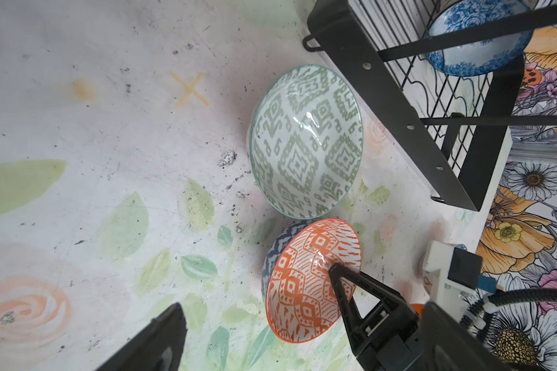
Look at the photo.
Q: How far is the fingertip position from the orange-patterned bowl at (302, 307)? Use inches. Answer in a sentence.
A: The distance separating the orange-patterned bowl at (302, 307) from the fingertips is 7.3 inches.
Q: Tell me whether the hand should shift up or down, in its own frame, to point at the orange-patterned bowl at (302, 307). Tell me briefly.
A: It's down.
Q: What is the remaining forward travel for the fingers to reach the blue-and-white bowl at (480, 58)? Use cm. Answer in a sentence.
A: Ignoring sideways offset, the blue-and-white bowl at (480, 58) is ahead of the fingertips along the approach axis by 32.4 centimeters.
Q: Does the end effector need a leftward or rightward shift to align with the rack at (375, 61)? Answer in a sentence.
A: The side of the gripper that the rack at (375, 61) is on is the right.
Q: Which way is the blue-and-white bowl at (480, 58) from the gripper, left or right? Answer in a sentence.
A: In the photo, the blue-and-white bowl at (480, 58) is found to the right of the gripper.
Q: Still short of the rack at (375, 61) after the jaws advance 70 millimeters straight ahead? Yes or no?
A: Yes
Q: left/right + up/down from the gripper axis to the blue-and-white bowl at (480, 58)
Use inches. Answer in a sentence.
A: It's 10.3 inches to the right and 3.2 inches up in the gripper's frame.
